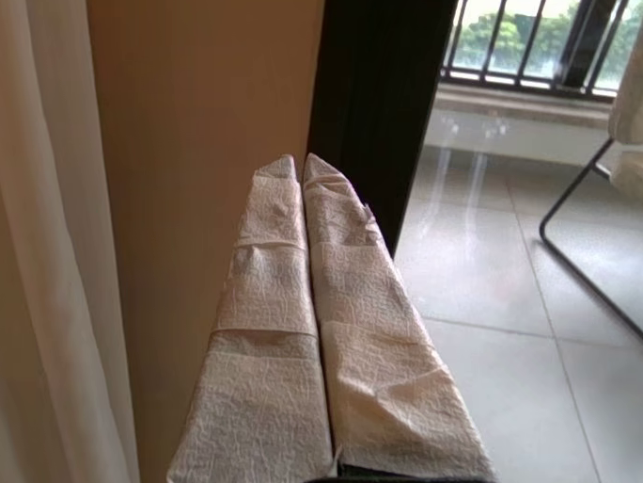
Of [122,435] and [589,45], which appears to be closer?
[122,435]

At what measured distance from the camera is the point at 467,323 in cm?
163.0

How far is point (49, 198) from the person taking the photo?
39.4cm

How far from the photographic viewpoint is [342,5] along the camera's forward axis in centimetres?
49.7

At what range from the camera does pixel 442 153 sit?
2.127 m

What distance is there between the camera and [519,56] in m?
2.041

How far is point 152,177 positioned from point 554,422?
123.9 cm

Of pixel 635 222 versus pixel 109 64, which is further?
pixel 635 222

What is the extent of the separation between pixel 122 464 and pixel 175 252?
21.3 cm

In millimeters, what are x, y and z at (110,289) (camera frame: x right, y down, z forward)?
(-177, 42, 501)

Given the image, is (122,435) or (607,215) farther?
(607,215)

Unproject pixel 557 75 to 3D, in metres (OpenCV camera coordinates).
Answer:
(0.761, -0.536, 2.078)

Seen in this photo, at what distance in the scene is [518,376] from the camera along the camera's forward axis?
1.534 metres

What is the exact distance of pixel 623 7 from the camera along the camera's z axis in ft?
6.476

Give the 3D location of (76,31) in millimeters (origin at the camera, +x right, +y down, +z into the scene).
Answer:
(-155, -133, 371)

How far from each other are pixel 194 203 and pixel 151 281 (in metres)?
0.103

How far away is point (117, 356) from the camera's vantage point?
21.30 inches

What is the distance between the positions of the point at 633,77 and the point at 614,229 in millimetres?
539

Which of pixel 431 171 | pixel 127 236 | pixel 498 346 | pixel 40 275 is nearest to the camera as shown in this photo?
pixel 40 275

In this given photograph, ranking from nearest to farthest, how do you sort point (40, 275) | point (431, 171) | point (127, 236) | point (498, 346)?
point (40, 275)
point (127, 236)
point (498, 346)
point (431, 171)

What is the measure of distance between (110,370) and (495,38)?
1813 mm

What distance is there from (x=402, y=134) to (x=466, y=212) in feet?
4.519

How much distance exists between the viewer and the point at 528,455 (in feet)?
4.517
